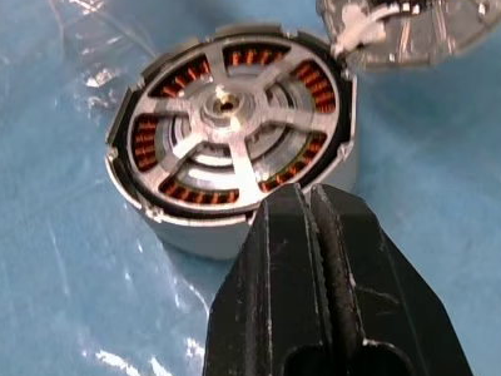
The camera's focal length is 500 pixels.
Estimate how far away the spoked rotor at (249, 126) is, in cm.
17.6
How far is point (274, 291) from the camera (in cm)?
6.6
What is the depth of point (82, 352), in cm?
17.4
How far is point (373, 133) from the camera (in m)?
0.207
